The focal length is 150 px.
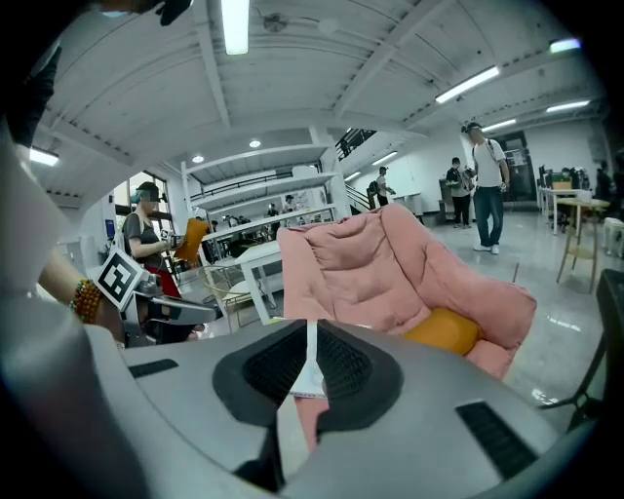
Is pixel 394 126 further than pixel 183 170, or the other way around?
pixel 394 126

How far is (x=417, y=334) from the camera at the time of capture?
31.8 cm

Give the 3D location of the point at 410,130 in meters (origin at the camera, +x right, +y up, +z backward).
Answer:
(2.703, 3.209, -2.846)

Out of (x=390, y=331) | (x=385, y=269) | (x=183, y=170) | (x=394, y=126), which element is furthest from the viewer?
(x=394, y=126)

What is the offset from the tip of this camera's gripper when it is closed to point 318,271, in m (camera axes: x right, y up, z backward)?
(0.035, -0.034, -0.444)

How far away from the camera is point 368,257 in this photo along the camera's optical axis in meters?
0.618

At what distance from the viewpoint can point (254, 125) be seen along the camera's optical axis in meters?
2.048

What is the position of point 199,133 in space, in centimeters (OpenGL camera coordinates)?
(-196.9, 204.0, -179.3)

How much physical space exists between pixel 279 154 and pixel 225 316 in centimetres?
234.7

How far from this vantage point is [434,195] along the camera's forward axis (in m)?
3.625

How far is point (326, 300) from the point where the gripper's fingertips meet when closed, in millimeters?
420

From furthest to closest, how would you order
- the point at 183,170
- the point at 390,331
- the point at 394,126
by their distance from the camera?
the point at 394,126 → the point at 183,170 → the point at 390,331

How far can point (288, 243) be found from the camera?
57.0 cm

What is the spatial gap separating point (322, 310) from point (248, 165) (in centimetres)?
222.4

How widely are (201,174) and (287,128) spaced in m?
1.732

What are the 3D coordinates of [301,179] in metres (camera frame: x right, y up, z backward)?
(-0.125, 0.926, -1.862)

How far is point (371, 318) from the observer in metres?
0.504

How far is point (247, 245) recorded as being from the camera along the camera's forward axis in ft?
6.195

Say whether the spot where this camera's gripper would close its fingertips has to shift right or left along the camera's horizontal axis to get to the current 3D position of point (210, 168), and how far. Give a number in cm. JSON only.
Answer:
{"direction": "left", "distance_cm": 129.4}

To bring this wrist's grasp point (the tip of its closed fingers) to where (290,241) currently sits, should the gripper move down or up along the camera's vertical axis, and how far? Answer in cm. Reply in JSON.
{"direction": "up", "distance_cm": 8.2}

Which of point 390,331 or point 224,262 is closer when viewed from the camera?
point 390,331

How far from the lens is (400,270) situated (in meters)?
0.575

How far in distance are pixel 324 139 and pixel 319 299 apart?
9.802 feet

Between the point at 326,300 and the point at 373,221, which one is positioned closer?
the point at 326,300

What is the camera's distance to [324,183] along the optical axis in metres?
2.464

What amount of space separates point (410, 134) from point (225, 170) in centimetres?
456.2

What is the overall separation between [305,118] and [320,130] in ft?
1.179
